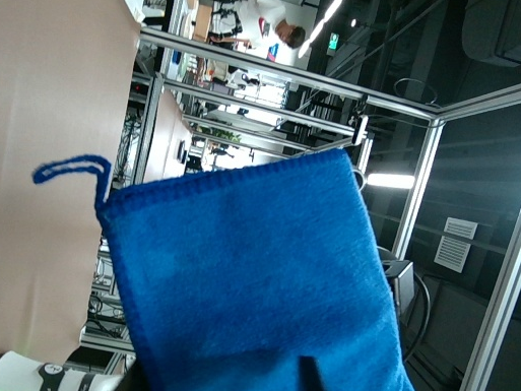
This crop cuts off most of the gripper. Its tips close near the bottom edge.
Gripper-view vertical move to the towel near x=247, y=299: Up
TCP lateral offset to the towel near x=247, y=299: Right by 0.9 centimeters
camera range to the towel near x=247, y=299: 15.6 centimeters
